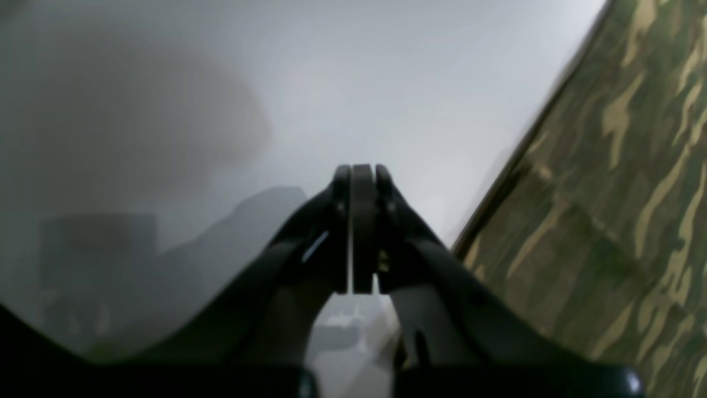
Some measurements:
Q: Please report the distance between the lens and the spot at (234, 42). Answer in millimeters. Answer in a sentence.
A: The spot at (234, 42) is at a depth of 161 millimeters.
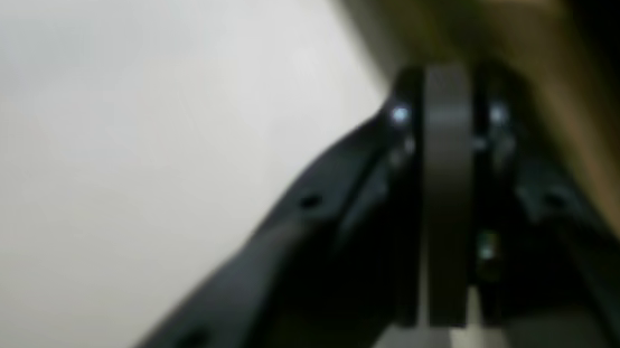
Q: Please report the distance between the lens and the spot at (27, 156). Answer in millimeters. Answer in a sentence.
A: The spot at (27, 156) is at a depth of 126 millimeters.
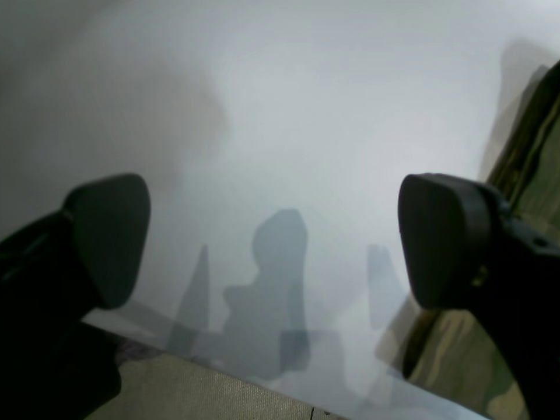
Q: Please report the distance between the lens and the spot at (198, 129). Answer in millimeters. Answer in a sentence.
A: The spot at (198, 129) is at a depth of 197 millimeters.
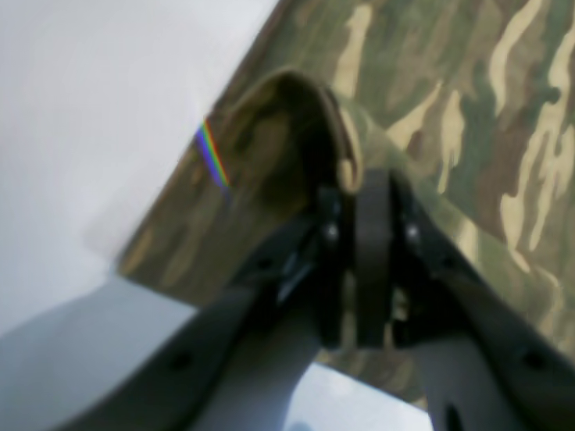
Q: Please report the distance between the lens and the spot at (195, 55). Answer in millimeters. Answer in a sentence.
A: The spot at (195, 55) is at a depth of 157 millimeters.
